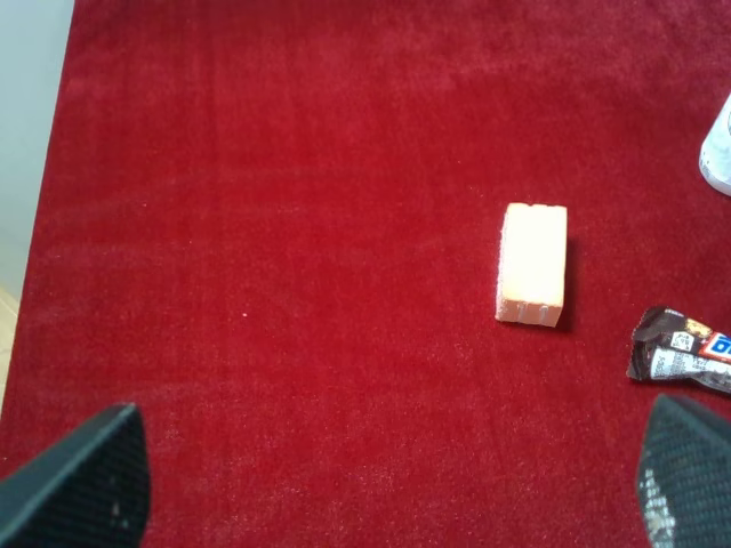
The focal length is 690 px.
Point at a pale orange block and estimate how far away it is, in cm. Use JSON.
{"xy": [532, 262], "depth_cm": 38.3}
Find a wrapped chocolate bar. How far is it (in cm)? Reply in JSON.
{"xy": [685, 352], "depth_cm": 35.6}
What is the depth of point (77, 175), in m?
0.461
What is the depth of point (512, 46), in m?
0.510
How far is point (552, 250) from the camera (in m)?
0.386
